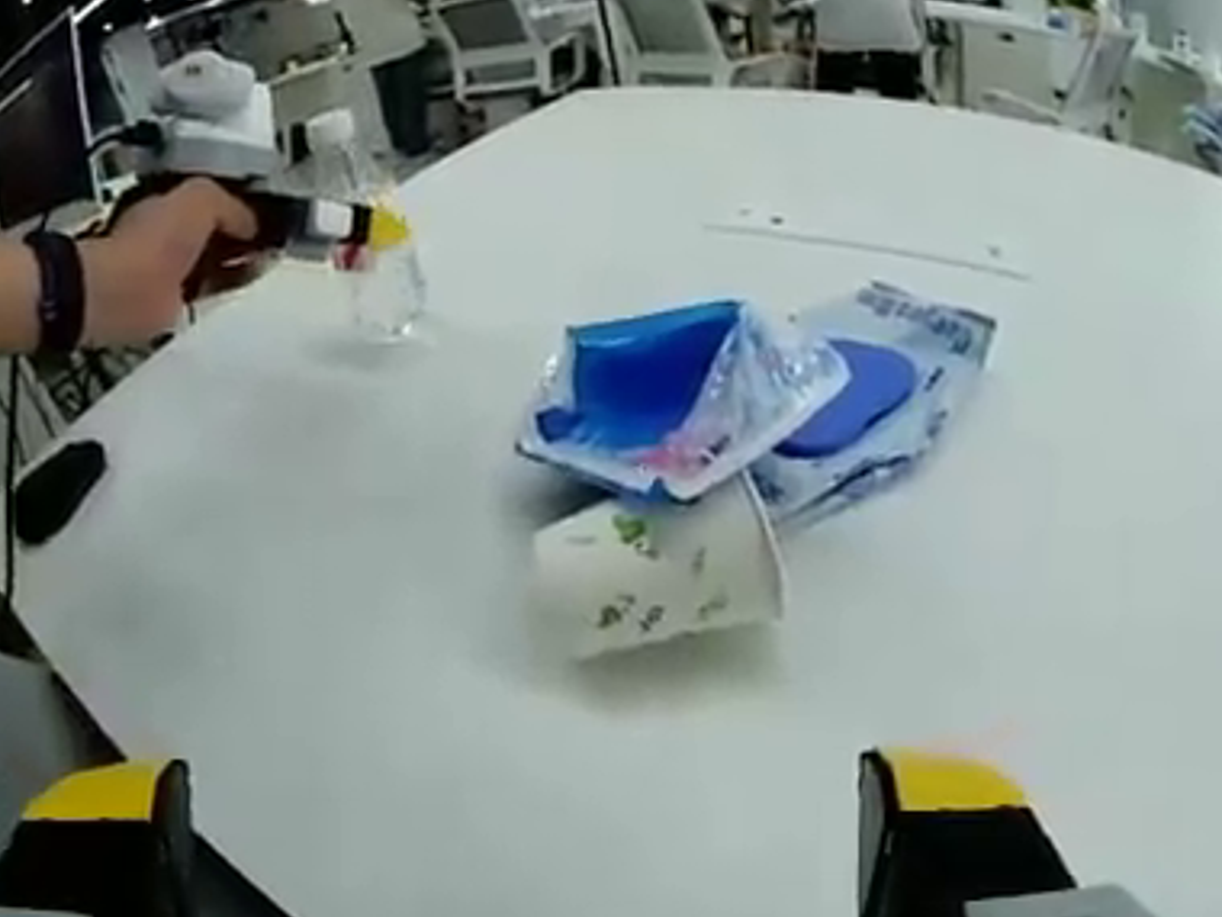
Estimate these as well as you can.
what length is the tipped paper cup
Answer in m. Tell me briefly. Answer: Roughly 0.087 m.
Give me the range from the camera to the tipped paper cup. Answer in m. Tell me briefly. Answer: Depth: 0.227 m.
